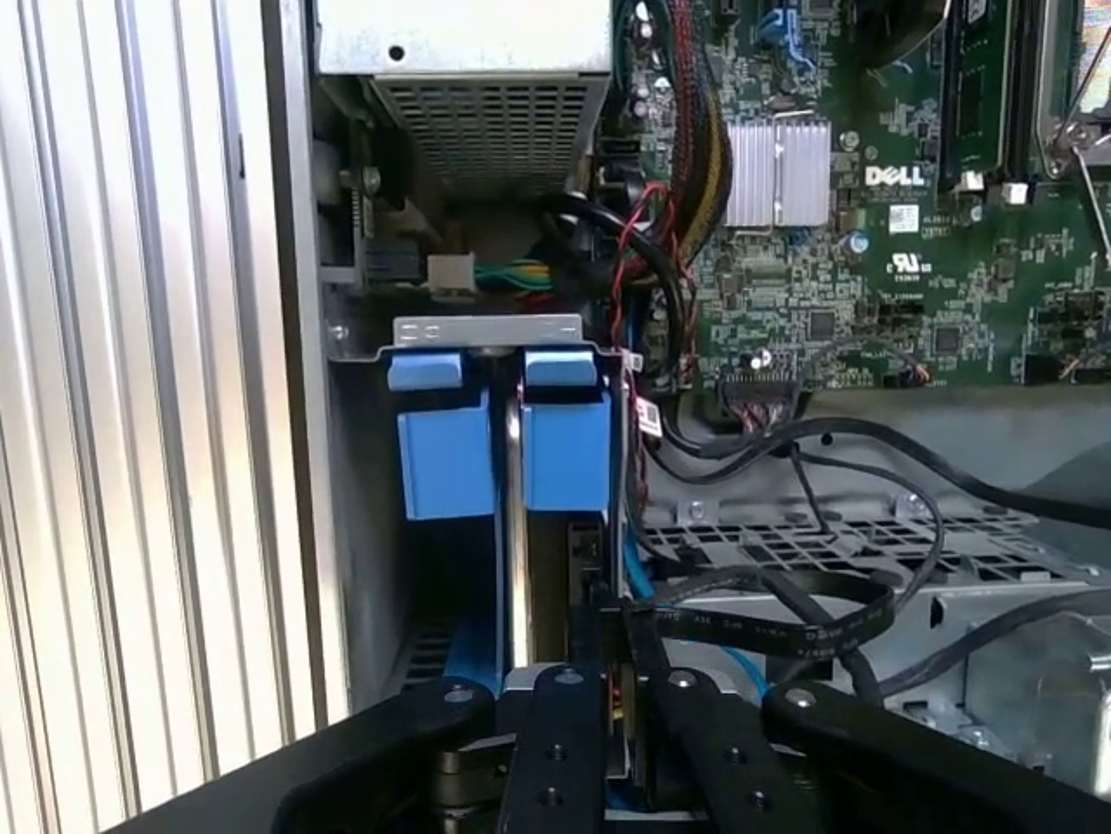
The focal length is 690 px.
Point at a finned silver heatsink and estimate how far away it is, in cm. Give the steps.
Location: (782, 155)
Edge pixels: (778, 119), (778, 226)
Size in pixels = 226 - 119 = 107 px
Actual size ≈ 4.4 cm
Depth = focal length × actual size / size in pixels = 690 × 4.4 / 107 = 28.4 cm
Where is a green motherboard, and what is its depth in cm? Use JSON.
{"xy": [981, 285], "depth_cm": 30.6}
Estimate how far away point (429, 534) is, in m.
0.297
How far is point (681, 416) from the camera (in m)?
0.312
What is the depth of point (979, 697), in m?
0.235
